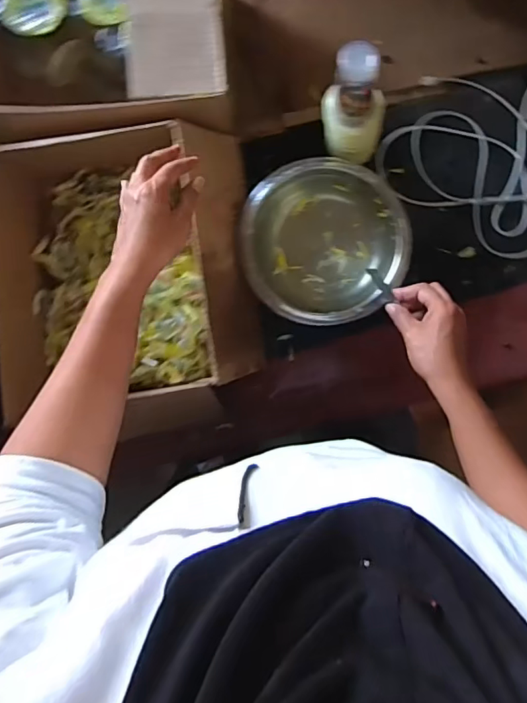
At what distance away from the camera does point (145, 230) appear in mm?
478

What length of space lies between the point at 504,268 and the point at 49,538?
62.5cm

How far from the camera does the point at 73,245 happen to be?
0.75 m

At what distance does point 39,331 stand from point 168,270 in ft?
0.61

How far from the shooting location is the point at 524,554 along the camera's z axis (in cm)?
28.8

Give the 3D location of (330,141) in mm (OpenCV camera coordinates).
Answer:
(92, -292, 651)

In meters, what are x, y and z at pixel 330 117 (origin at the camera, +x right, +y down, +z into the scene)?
(0.087, -0.307, 0.611)

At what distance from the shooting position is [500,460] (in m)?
0.48

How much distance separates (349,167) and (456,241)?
0.648 feet

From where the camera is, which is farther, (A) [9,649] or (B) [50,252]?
(B) [50,252]

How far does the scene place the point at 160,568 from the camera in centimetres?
28.3

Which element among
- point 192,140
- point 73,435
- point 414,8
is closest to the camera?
point 73,435

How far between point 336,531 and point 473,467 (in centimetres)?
27.7

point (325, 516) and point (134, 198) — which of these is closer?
point (325, 516)

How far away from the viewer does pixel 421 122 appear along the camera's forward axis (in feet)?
2.32

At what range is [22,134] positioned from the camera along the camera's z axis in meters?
0.70

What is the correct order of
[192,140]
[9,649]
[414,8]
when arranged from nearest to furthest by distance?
[9,649]
[192,140]
[414,8]

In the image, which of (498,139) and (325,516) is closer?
(325,516)

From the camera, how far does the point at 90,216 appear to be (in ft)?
2.42

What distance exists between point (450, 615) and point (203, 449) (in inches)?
22.24

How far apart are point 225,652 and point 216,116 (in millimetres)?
626

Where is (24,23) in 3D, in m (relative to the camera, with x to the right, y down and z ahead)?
(-0.311, -0.430, 0.634)

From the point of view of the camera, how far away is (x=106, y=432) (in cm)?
46.4
